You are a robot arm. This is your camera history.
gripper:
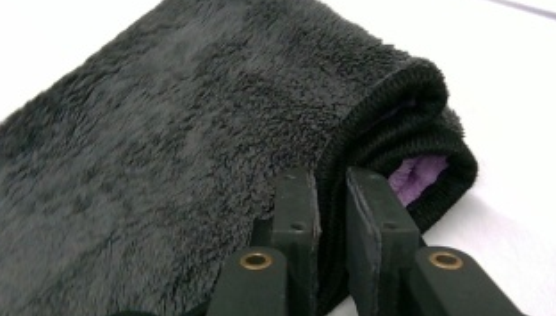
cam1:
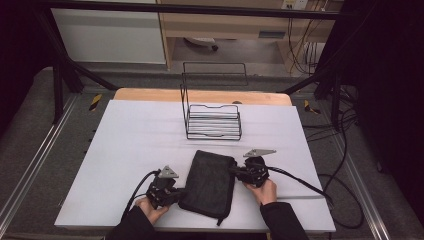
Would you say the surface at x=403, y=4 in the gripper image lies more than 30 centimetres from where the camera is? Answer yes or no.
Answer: No
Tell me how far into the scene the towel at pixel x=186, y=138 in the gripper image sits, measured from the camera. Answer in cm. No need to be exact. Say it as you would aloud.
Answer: Thirteen centimetres
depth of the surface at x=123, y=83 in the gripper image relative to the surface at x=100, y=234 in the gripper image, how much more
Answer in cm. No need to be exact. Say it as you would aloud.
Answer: Five centimetres
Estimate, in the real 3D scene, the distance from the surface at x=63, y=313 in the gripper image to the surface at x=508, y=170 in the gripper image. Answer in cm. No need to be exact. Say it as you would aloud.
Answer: Thirteen centimetres
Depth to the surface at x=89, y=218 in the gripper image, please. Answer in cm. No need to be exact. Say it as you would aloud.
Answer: Twelve centimetres
